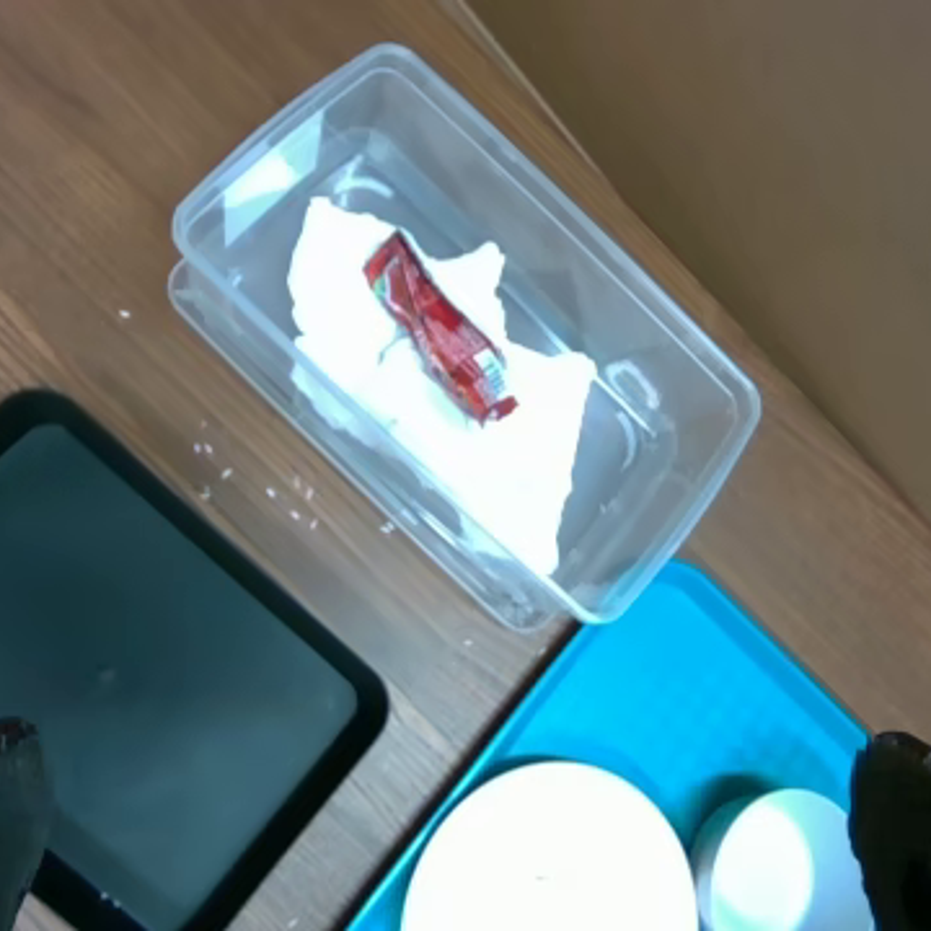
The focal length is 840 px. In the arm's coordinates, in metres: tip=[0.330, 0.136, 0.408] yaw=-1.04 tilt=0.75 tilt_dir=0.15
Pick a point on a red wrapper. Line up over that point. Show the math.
Red wrapper: at (456, 347)
Where the gripper would land: (215, 679)
Gap right in the image: about 0.130 m
Gap up in the image: about 0.203 m
Image right, in the arm's axes = (cos(yaw), sin(yaw)) = (cos(-1.04), sin(-1.04)) = (0.506, -0.862)
Image up, in the arm's axes = (-sin(yaw), cos(yaw)) = (0.862, 0.506)
Move = gap right * image right + gap up * image up = 0.130 * (0.506, -0.862) + 0.203 * (0.862, 0.506) = (0.241, -0.009) m
Target = tip + move = (0.330, 0.136) + (0.241, -0.009) = (0.571, 0.127) m
Length of the move = sqrt(0.241^2 + (-0.009)^2) = 0.241 m
Lined up before the move (within 0.02 m)? 0.241 >= 0.02, so no
